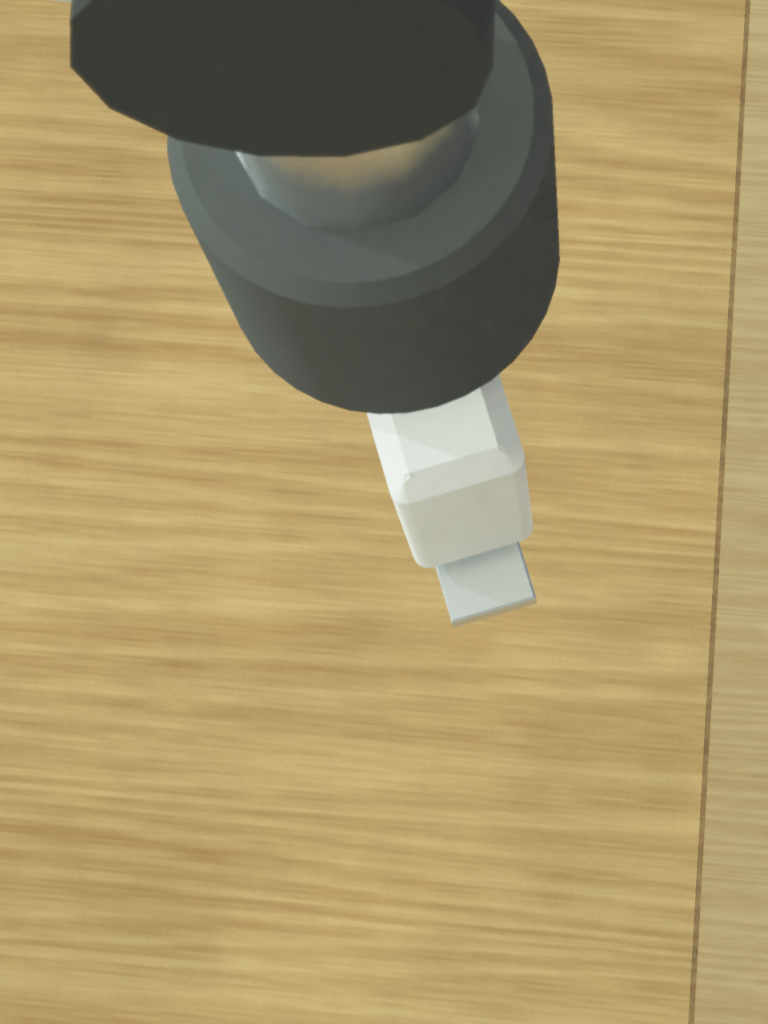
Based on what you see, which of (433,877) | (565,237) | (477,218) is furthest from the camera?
(565,237)

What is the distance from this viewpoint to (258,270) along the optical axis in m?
0.313

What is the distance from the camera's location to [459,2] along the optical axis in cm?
22.8

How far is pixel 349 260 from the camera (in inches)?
12.21

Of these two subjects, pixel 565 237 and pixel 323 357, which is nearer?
pixel 323 357

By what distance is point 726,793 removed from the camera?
4.077 feet

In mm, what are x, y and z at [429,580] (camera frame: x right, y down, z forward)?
(15, 23, 669)

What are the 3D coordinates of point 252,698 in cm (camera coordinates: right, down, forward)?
(-4.4, 6.3, 66.2)

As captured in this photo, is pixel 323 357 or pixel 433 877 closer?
pixel 323 357

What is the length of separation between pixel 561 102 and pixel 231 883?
0.300 metres

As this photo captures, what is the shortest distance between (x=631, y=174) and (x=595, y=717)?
196mm

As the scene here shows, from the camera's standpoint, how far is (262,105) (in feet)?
0.829

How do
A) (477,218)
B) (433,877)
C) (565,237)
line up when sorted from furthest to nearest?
1. (565,237)
2. (433,877)
3. (477,218)

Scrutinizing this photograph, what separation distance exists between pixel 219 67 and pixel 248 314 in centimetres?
9.7

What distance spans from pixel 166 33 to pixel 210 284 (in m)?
0.469

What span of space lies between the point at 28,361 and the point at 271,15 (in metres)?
0.482

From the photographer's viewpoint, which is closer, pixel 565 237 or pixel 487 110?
pixel 487 110

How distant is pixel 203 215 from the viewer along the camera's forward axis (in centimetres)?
31.6

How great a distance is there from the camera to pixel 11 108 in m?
0.726

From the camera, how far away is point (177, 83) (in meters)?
0.248

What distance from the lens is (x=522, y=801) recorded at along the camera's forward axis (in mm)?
647

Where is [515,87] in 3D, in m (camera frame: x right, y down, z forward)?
(0.021, -0.068, 0.315)

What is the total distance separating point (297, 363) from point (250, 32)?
0.117 m
